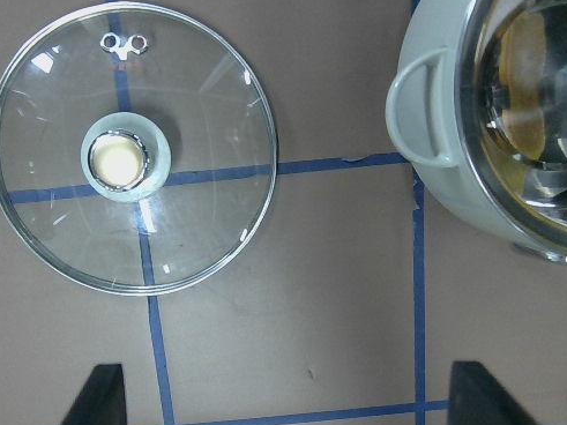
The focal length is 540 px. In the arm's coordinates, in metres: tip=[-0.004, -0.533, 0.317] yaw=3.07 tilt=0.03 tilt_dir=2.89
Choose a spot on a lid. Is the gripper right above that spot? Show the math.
Lid: at (131, 136)
Going straight down, the gripper lands at: (258, 215)
Offset right in the image ≈ -0.093 m
Offset up in the image ≈ 0.068 m
Image right, in the arm's axes = (cos(yaw), sin(yaw)) = (cos(3.07), sin(3.07)) = (-0.997, 0.072)
Image up, in the arm's axes = (-sin(yaw), cos(yaw)) = (-0.072, -0.997)
Move = offset right × image right + offset up × image up = -0.093 × (-0.997, 0.072) + 0.068 × (-0.072, -0.997) = (0.088, -0.074) m
New position = tip + move = (-0.004, -0.533) + (0.088, -0.074) = (0.084, -0.607) m
Distance to move = √(0.088² + (-0.074)²) = 0.115 m
Lined up (within 0.02 m)? 0.115 ≥ 0.02, so no
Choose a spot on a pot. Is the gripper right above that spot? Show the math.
Pot: at (498, 96)
Going straight down, the gripper lands at: (258, 215)
Offset right in the image ≈ 0.180 m
Offset up in the image ≈ 0.093 m
Image right, in the arm's axes = (cos(yaw), sin(yaw)) = (cos(3.07), sin(3.07)) = (-0.997, 0.072)
Image up, in the arm's axes = (-sin(yaw), cos(yaw)) = (-0.072, -0.997)
Move = offset right × image right + offset up × image up = 0.180 × (-0.997, 0.072) + 0.093 × (-0.072, -0.997) = (-0.186, -0.080) m
New position = tip + move = (-0.004, -0.533) + (-0.186, -0.080) = (-0.190, -0.613) m
Distance to move = √((-0.186)² + (-0.080)²) = 0.202 m
Lined up (within 0.02 m)? 0.202 ≥ 0.02, so no
